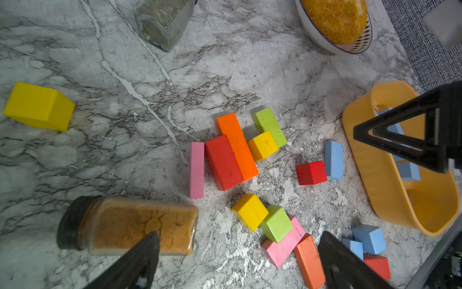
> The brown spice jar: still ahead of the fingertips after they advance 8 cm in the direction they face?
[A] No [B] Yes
[A]
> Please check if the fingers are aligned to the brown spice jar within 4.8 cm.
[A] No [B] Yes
[A]
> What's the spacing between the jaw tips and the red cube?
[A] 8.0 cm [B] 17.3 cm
[B]
